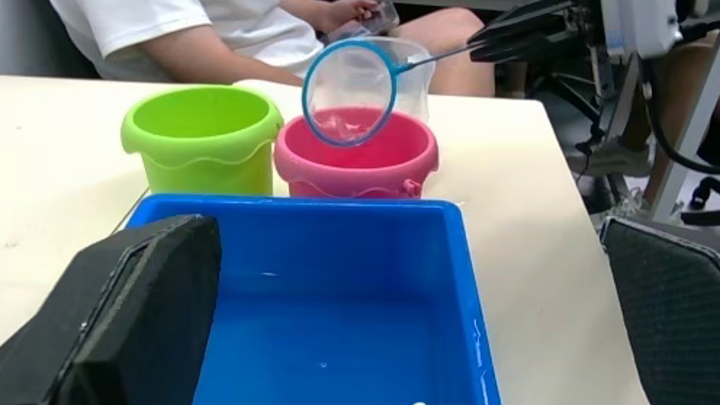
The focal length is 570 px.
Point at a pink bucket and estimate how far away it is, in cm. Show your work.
Position in the image: (394, 150)
Endpoints: (275, 155), (437, 155)
Apparent size = 437 - 275 = 162 px
Real size ≈ 10.6 cm
Depth = focal length × real size / apparent size = 570 × 10.6 / 162 = 37.3 cm
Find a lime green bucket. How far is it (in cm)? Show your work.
Position in the image: (185, 150)
Endpoints: (122, 137), (271, 141)
Apparent size = √((271 - 122)² + (141 - 137)²) = 149 px
Real size ≈ 10.3 cm
Depth = focal length × real size / apparent size = 570 × 10.3 / 149 = 39.4 cm
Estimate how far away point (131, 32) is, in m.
0.770
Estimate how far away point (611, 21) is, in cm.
31.6
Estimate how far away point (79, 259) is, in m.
0.071
